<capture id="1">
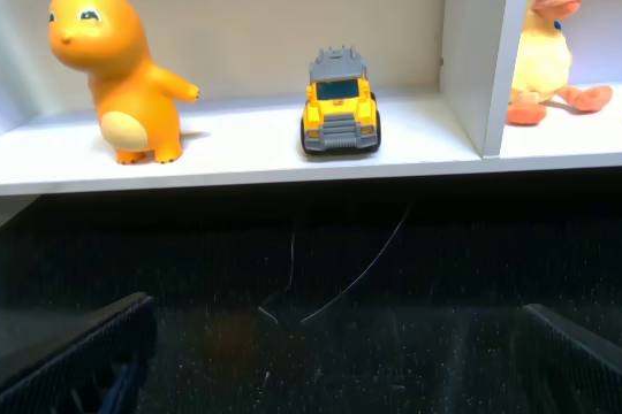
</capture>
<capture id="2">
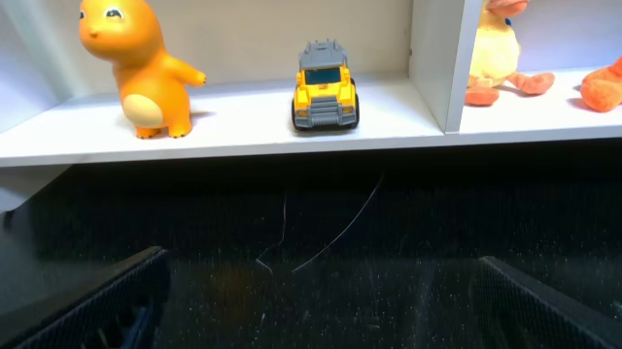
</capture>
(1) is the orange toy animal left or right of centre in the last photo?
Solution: Right
